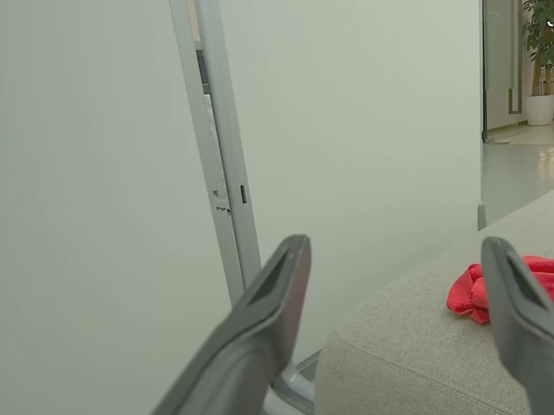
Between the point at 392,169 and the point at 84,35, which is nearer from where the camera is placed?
the point at 84,35

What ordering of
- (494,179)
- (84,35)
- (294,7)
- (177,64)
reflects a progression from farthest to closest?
(494,179), (294,7), (177,64), (84,35)

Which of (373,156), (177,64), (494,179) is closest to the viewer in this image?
(177,64)

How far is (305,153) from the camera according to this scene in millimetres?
918

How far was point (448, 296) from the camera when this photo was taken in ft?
1.678

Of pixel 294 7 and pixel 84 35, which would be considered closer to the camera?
pixel 84 35

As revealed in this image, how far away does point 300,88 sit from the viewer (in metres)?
0.894

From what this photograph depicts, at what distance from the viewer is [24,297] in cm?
65.0

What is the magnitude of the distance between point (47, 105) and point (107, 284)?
0.866 feet

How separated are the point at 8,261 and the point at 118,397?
0.876 ft

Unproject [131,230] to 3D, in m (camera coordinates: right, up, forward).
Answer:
(-0.218, -0.037, 0.728)

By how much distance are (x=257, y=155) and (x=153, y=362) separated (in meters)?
0.404

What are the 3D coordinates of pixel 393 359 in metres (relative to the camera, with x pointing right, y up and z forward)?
(0.137, -0.184, 0.494)

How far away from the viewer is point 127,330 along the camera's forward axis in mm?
733

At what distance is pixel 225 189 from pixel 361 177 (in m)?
0.357

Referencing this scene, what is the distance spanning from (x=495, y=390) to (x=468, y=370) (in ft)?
0.124

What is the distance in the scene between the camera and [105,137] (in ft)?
2.288

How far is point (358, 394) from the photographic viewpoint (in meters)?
0.512

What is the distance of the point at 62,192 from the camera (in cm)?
66.9

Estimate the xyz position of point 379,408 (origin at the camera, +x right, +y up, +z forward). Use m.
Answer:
(0.118, -0.238, 0.483)

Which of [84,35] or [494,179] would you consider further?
[494,179]

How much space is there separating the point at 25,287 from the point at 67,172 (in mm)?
164

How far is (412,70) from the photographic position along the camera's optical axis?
1107 mm
